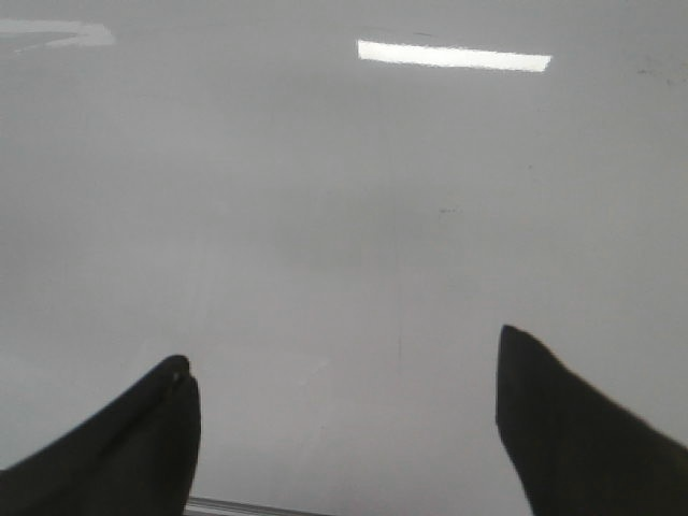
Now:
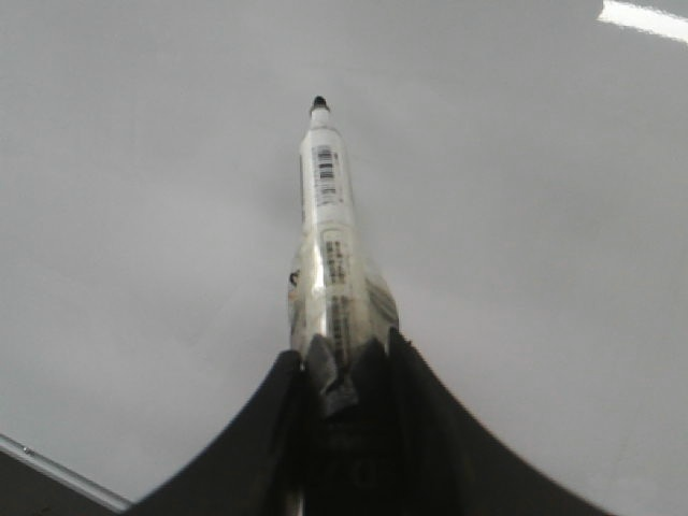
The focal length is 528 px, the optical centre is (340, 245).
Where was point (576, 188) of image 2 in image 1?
[307, 75]
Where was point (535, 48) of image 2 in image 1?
out of view
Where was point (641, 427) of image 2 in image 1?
[403, 236]
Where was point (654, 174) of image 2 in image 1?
[346, 52]
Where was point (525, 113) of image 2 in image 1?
[259, 31]
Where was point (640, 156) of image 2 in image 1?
[334, 42]
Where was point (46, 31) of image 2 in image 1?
out of view
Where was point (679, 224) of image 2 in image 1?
[372, 81]
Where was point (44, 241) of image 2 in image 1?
out of view
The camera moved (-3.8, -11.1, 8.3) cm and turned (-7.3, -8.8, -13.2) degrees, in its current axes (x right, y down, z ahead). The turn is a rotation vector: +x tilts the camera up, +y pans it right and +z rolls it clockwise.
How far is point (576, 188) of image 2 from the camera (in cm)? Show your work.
Match in image 1: (307, 75)
Lens distortion: small
Without the rotation = (307, 75) rotated by (7.3, 8.8, 13.2) degrees = (438, 2)
Shift in y = 2 − 188 = -186 px
Pixels from centre = 2 − 245 = -243 px
Depth = (focal length × move down − pixels from centre × move ahead) / shift = (528 × (-11.1) − (-243) × 8.3) / (-186) = (-5860.8 − (-2016.9)) / (-186) = -3843.9 / (-186) = 20.7 cm
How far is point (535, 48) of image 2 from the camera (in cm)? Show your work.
Match in image 1: out of view, so can't triangulate
Depth by eye ≈ 19.4 cm
